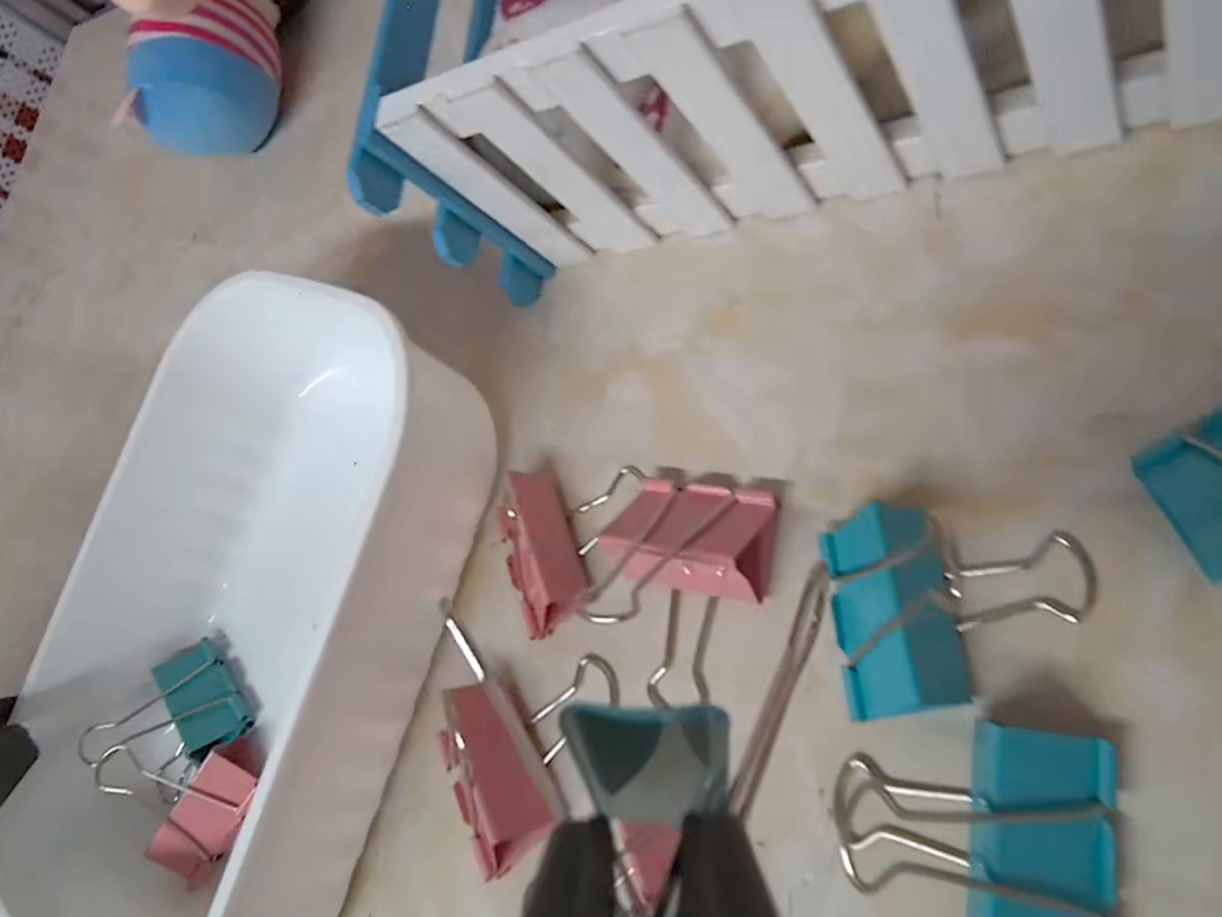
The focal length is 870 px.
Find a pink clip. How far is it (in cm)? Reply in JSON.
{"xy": [546, 569], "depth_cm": 29.7}
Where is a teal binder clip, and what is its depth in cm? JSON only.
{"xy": [1032, 866], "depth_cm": 19.8}
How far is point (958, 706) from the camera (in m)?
0.233
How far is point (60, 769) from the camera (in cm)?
36.0
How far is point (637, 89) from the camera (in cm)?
26.7
